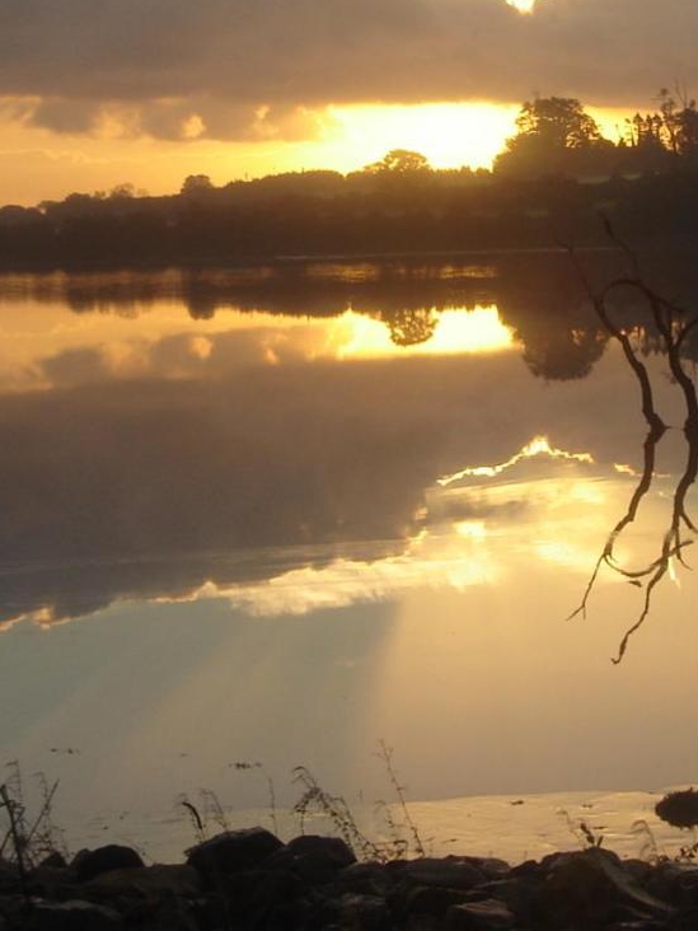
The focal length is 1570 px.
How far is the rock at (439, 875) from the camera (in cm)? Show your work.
Opposite edges: (398, 873), (482, 873)
Physical size ≈ 34.1 cm
Apparent size = 482 − 398 = 84 px
Distance from the camera = focal length × physical size ÷ apparent size = 1570 × 34.1 ÷ 84 = 637.3 cm
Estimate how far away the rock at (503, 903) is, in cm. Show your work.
Opposite edges: (462, 913), (535, 914)
Physical size ≈ 28.5 cm
Apparent size = √((535 − 462)² + (914 − 913)²) = 73 px
Distance from the camera = focal length × physical size ÷ apparent size = 1570 × 28.5 ÷ 73 = 612.9 cm
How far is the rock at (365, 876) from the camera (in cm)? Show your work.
Opposite edges: (337, 881), (387, 881)
Physical size ≈ 20.3 cm
Apparent size = 387 − 337 = 50 px
Distance from the camera = focal length × physical size ÷ apparent size = 1570 × 20.3 ÷ 50 = 637.4 cm
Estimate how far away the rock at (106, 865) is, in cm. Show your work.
Opposite edges: (70, 870), (140, 854)
Physical size ≈ 30.4 cm
Apparent size = √((140 − 70)² + (870 − 854)²) = 72 px
Distance from the camera = focal length × physical size ÷ apparent size = 1570 × 30.4 ÷ 72 = 662.9 cm
